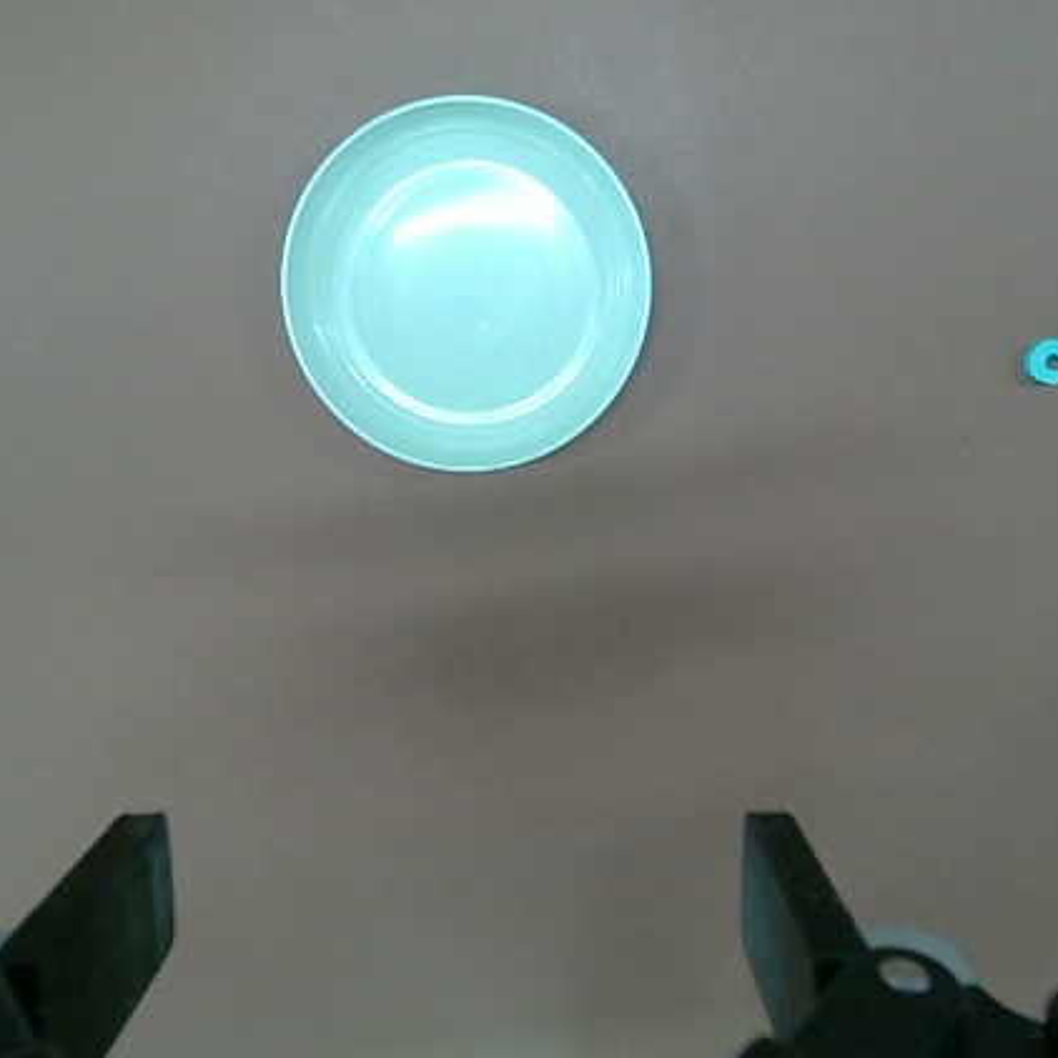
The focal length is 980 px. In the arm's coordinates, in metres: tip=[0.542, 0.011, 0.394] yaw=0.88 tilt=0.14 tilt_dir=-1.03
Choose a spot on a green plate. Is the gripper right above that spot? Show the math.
Green plate: at (467, 279)
Spot straight below the gripper: (534, 426)
Offset right in the picture ≈ -0.036 m
Offset up in the picture ≈ 0.081 m
Picture right, in the arm's axes = (cos(yaw), sin(yaw)) = (cos(0.88), sin(0.88)) = (0.637, 0.771)
Picture up, in the arm's axes = (-sin(yaw), cos(yaw)) = (-0.771, 0.637)
Move = offset right · picture right + offset up · picture up = -0.036 · (0.637, 0.771) + 0.081 · (-0.771, 0.637) = (-0.085, 0.024) m
New position = tip + move = (0.542, 0.011) + (-0.085, 0.024) = (0.457, 0.035) m
Length of the move = √((-0.085)² + 0.024²) = 0.088 m
Lined up (within 0.02 m)? 0.088 ≥ 0.02, so no
